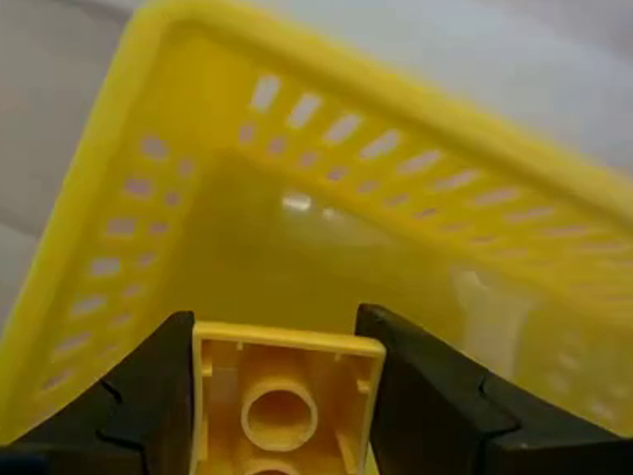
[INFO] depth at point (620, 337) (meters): 0.14
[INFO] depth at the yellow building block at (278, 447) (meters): 0.09
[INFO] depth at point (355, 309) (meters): 0.13
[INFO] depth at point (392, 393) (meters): 0.09
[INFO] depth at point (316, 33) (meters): 0.13
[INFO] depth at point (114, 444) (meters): 0.06
